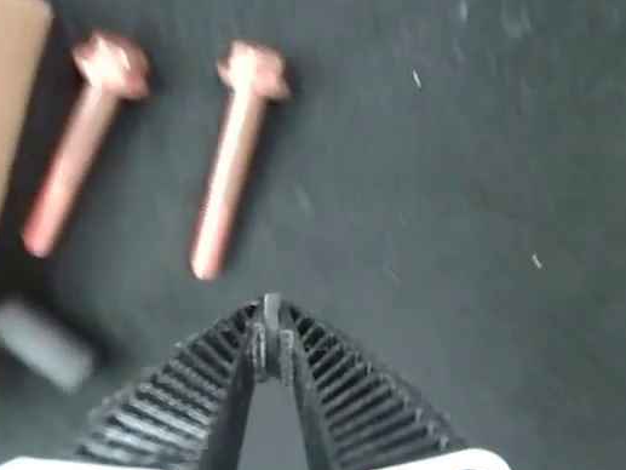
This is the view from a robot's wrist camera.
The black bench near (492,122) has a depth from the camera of 0.16 m.
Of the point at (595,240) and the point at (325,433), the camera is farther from the point at (595,240).
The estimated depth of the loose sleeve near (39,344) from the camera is 0.19 m.
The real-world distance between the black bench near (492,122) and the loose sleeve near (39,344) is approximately 0.16 m.
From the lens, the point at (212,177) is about 0.17 m away.
